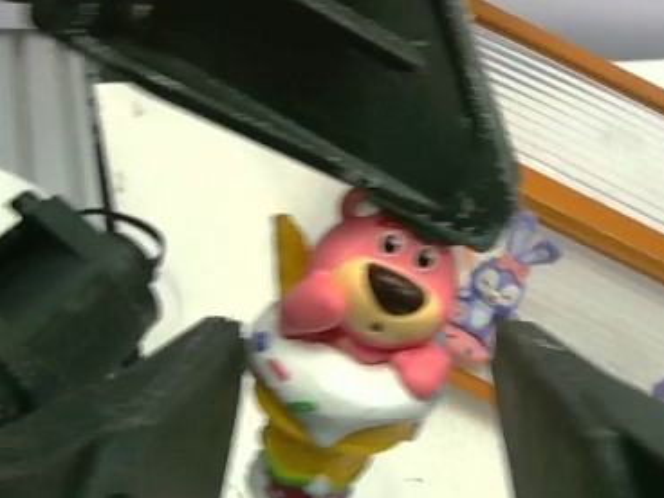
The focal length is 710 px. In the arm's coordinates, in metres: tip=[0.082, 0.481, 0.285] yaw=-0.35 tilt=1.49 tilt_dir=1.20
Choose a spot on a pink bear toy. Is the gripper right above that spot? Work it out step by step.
Pink bear toy: at (376, 293)
Where the gripper would land: (355, 303)
Gap right in the picture ≈ -0.002 m
Gap up in the picture ≈ -0.009 m
Picture right, in the arm's axes = (cos(yaw), sin(yaw)) = (cos(-0.35), sin(-0.35)) = (0.939, -0.343)
Picture up, in the arm's axes = (-sin(yaw), cos(yaw)) = (0.343, 0.939)
Move = gap right * picture right + gap up * picture up = -0.002 * (0.939, -0.343) + (-0.009) * (0.343, 0.939) = (-0.005, -0.008) m
Target = tip + move = (0.082, 0.481) + (-0.005, -0.008) = (0.077, 0.473) m
Length of the move = sqrt((-0.005)^2 + (-0.008)^2) = 0.009 m
Lined up (within 0.02 m)? 0.009 < 0.02, so yes
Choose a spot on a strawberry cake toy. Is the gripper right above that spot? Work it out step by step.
Strawberry cake toy: at (350, 365)
Where the gripper would land: (355, 303)
Gap right in the picture ≈ -0.004 m
Gap up in the picture ≈ -0.018 m
Picture right, in the arm's axes = (cos(yaw), sin(yaw)) = (cos(-0.35), sin(-0.35)) = (0.939, -0.343)
Picture up, in the arm's axes = (-sin(yaw), cos(yaw)) = (0.343, 0.939)
Move = gap right * picture right + gap up * picture up = -0.004 * (0.939, -0.343) + (-0.018) * (0.343, 0.939) = (-0.010, -0.016) m
Target = tip + move = (0.082, 0.481) + (-0.010, -0.016) = (0.072, 0.465) m
Length of the move = sqrt((-0.010)^2 + (-0.016)^2) = 0.019 m
Lined up (within 0.02 m)? 0.019 < 0.02, so yes
